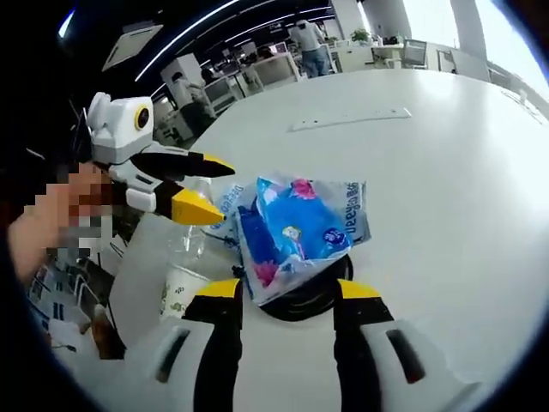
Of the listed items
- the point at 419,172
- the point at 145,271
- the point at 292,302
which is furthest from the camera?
the point at 145,271

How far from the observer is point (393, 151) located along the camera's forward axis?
0.26 meters

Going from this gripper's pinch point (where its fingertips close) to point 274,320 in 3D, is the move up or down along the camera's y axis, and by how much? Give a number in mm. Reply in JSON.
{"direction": "down", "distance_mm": 71}

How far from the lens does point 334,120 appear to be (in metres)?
0.38

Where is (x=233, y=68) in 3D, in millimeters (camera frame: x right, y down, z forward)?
(-920, -2430, 2605)

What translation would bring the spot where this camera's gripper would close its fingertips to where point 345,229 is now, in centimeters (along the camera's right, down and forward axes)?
(4.7, -2.7, 3.6)

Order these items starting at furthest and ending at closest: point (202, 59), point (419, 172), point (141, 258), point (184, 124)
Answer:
1. point (202, 59)
2. point (184, 124)
3. point (141, 258)
4. point (419, 172)

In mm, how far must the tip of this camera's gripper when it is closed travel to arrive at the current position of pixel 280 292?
29

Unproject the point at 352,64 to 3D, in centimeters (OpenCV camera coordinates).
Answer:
(106.7, -210.5, 209.2)

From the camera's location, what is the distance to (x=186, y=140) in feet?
12.27

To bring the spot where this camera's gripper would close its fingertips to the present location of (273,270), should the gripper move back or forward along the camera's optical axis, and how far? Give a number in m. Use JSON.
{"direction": "forward", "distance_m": 0.022}

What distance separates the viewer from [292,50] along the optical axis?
233.5 cm

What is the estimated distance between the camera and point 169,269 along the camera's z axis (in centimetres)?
17.0

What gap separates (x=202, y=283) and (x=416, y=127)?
446 millimetres

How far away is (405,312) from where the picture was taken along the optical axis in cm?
11.7

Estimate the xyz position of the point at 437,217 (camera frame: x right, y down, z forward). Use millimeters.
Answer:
(186, 22, 160)

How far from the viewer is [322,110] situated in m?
0.44

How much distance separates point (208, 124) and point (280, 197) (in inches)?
139.81

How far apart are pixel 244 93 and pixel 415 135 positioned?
3678 mm

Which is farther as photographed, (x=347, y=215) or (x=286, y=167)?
(x=286, y=167)

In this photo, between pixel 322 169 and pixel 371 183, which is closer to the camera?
pixel 371 183

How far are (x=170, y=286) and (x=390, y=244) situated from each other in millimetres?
249

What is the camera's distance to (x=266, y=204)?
20.1 centimetres

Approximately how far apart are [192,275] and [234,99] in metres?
2.87

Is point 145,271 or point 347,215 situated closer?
point 347,215

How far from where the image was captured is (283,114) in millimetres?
507

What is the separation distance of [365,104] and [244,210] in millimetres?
415
